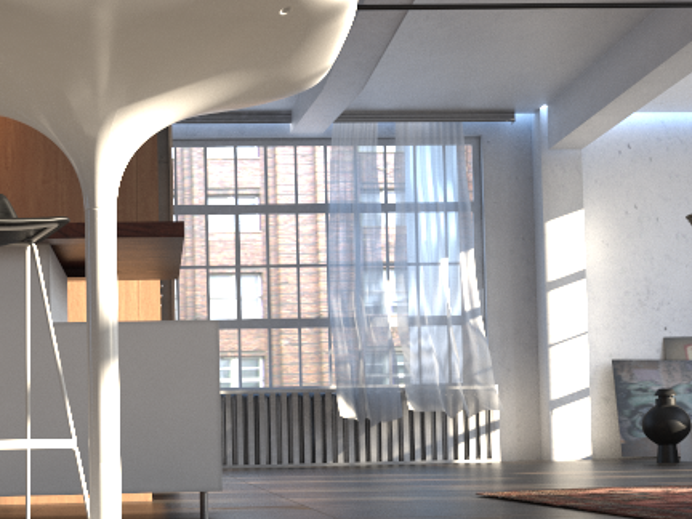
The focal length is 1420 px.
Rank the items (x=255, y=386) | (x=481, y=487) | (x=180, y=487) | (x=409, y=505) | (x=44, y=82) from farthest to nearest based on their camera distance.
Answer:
(x=255, y=386)
(x=481, y=487)
(x=409, y=505)
(x=180, y=487)
(x=44, y=82)

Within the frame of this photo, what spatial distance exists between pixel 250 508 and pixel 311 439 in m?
10.1

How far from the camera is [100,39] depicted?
211cm

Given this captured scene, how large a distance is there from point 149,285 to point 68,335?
216 centimetres

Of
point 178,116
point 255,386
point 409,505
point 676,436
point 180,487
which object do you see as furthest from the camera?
point 255,386

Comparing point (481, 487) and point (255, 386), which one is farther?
point (255, 386)

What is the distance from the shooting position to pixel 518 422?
16276mm

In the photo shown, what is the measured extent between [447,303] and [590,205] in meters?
2.14

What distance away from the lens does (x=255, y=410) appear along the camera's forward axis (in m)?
15.6

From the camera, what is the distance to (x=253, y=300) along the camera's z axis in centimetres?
1602

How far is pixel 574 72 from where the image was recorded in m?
14.9

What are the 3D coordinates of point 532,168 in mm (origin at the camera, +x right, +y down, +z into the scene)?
(2135, -1026, 16677)

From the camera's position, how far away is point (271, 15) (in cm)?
212

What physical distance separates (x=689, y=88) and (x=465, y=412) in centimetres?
423

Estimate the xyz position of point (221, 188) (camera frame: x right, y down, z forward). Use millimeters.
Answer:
(-1414, -802, 16137)

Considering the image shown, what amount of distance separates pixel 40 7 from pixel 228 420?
13.7m

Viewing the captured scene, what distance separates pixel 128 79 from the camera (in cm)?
220

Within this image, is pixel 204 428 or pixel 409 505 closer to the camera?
pixel 204 428

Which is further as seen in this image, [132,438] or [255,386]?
[255,386]

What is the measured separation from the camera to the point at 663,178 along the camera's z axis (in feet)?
55.4

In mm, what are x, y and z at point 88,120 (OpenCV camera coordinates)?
(-410, -220, 2264)

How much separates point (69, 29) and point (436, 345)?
1379 cm

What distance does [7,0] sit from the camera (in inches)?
79.2
